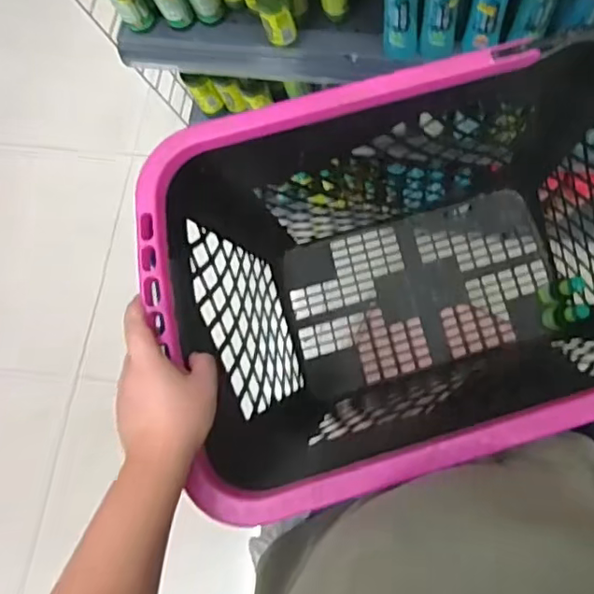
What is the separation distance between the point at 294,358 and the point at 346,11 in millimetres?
543

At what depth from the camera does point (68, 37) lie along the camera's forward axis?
6.314 ft

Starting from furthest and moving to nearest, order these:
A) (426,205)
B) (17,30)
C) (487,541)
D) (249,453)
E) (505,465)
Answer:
1. (17,30)
2. (426,205)
3. (249,453)
4. (505,465)
5. (487,541)

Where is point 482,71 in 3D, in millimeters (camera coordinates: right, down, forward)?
(200, -241, 534)

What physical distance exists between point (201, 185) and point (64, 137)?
1.655 m

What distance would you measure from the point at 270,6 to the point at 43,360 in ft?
6.095

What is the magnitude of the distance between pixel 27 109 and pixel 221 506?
183.7cm

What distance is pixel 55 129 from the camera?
80.83 inches

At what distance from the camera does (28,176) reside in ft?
6.779

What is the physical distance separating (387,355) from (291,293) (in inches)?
7.59

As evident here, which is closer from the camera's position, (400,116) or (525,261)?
(400,116)

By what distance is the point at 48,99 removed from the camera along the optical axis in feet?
6.500

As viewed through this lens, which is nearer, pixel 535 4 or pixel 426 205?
pixel 535 4

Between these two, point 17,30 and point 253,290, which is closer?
point 253,290

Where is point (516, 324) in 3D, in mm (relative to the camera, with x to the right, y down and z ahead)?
(381, 43, 931)

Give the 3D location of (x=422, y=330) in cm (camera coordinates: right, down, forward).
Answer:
(22.3, 4.9, 96.0)

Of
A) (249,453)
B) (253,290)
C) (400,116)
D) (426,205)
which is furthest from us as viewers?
(426,205)

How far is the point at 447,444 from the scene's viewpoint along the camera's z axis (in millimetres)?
521

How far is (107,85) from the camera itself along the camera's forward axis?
208.8cm

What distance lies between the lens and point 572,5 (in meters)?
0.572

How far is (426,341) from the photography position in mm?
957

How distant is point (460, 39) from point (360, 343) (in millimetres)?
528

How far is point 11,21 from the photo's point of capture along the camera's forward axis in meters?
1.796
